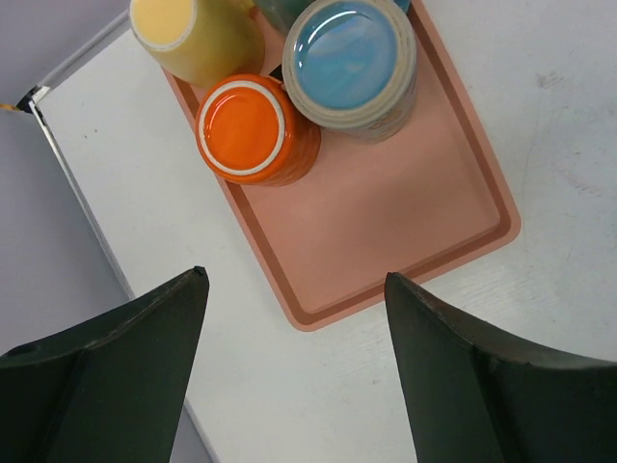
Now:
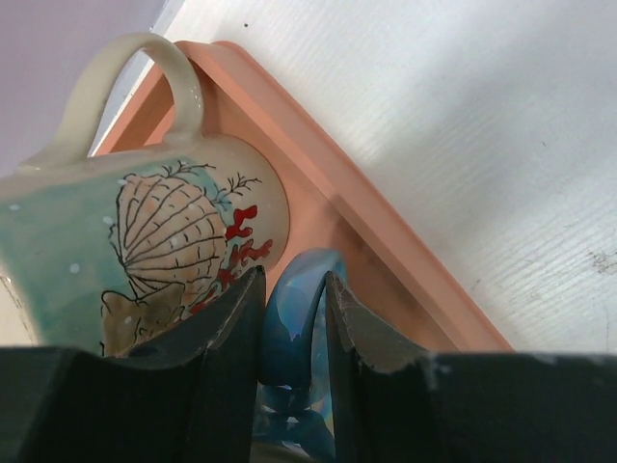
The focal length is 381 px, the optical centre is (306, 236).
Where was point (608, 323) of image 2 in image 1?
[538, 118]
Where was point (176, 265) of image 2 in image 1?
out of view
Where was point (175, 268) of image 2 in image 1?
out of view
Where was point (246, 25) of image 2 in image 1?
out of view
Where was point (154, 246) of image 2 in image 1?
out of view
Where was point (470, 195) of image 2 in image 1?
[480, 27]
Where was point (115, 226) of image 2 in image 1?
out of view
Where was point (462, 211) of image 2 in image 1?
[473, 37]
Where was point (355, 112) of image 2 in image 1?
out of view
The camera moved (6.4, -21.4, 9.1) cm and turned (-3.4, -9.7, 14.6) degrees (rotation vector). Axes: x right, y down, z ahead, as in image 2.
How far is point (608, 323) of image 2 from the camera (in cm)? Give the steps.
Same point in image 1: (538, 118)
Lens distortion: small
Corrected for the turn = (538, 118) rotated by (3.4, 9.7, -14.6) degrees = (596, 4)
Shift in y = 4 - 323 = -319 px
Pixels from centre = 4 - 236 = -232 px
Depth = (focal length × move down - pixels from centre × move ahead) / shift = (381 × (-21.4) - (-232) × 9.1) / (-319) = (-8153.4 - (-2111.2)) / (-319) = -6042.2 / (-319) = 18.9 cm
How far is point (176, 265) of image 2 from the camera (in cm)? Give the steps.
Same point in image 1: out of view, so can't triangulate
Estimated depth ≈ 13.9 cm
